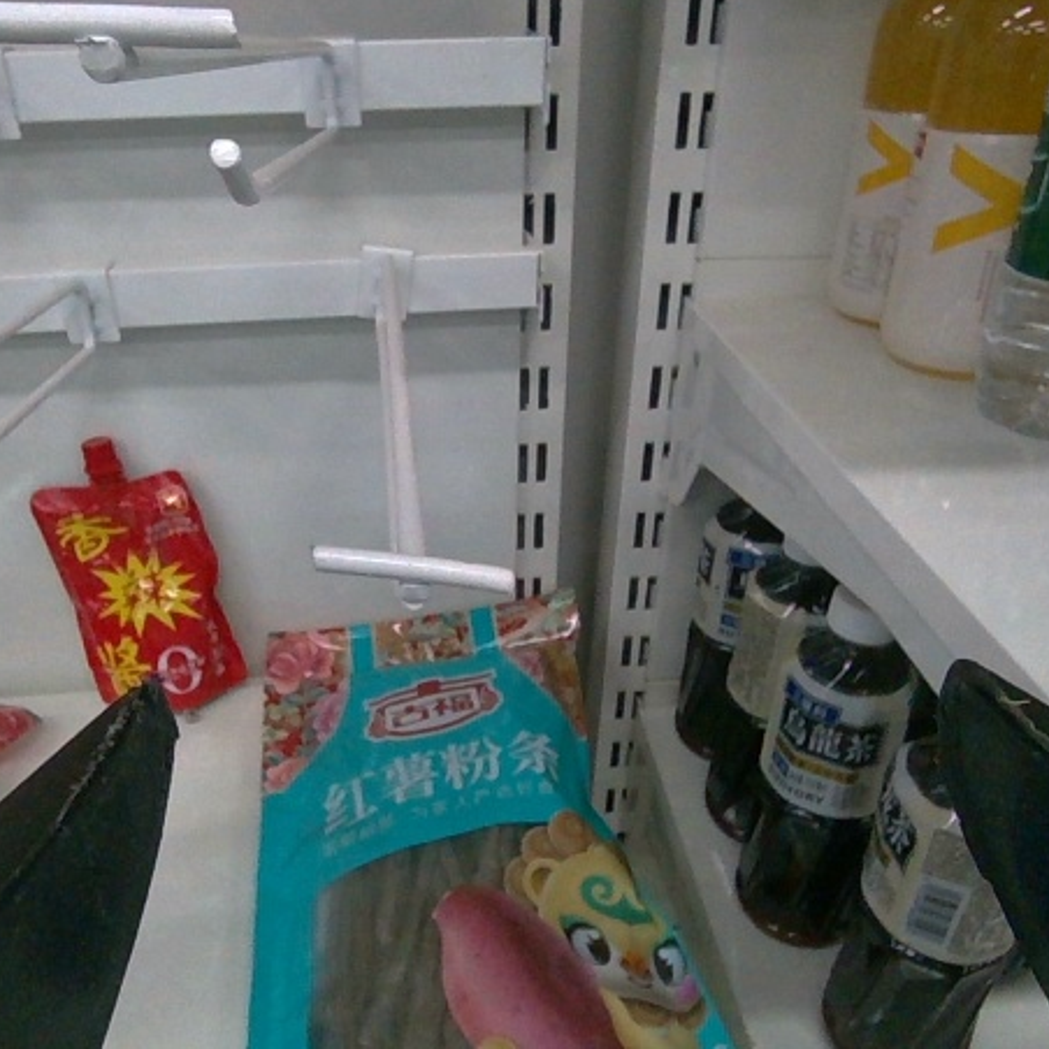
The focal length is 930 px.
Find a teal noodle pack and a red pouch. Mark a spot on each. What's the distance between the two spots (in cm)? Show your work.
Teal noodle pack: at (446, 864), depth ≈ 42.6 cm
Red pouch: at (133, 586), depth ≈ 55.0 cm
Gap across the image ≈ 22.2 cm
Depth gap = 55.0 − 42.6 = 12.4 cm
Straight-line distance = √(gap across the image² + depth gap²) = √(22.2² + 12.4²) = 25.4 cm
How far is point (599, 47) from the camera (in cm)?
47.5
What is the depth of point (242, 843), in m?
0.49
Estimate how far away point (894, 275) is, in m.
0.42
